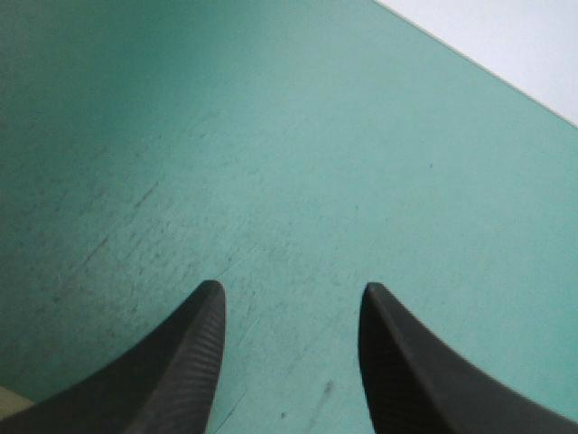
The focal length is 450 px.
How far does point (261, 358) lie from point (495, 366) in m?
0.193

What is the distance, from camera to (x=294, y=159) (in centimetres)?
37.7

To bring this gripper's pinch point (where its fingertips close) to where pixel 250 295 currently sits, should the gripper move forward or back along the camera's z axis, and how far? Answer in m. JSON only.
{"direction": "forward", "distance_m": 0.210}

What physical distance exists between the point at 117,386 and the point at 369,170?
13.39 inches

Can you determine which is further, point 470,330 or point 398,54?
point 398,54

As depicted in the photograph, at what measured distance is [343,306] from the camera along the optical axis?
348mm

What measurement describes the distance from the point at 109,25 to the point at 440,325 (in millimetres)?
365

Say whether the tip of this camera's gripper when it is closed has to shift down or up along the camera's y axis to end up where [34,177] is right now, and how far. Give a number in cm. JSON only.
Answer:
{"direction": "up", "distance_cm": 4.5}

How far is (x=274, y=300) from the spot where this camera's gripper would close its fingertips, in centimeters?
21.9

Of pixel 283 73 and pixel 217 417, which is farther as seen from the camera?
pixel 283 73

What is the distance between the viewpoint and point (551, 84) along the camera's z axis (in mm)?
458

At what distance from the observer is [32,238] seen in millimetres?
306

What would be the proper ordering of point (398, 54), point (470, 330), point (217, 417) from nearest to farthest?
point (217, 417) < point (470, 330) < point (398, 54)

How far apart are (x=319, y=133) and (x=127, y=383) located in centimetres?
33.4

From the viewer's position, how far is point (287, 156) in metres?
0.376

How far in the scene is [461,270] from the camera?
1.258 ft

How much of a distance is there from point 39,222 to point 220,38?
0.211 metres

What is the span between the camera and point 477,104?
0.447 m

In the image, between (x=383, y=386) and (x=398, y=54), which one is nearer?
(x=383, y=386)

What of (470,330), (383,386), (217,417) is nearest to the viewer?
(383,386)

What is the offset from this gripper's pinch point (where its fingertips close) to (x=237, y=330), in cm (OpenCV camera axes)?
(-3.7, 6.5, 20.0)

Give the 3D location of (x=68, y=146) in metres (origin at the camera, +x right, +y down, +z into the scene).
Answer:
(-0.162, -0.037, 0.332)

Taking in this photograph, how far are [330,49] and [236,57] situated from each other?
92 millimetres

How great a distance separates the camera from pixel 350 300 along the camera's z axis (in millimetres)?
351

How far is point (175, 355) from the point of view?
82mm

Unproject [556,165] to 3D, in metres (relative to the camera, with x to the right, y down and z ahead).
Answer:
(0.268, -0.031, 0.449)

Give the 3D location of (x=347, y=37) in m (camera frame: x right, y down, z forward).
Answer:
(0.057, -0.153, 0.432)
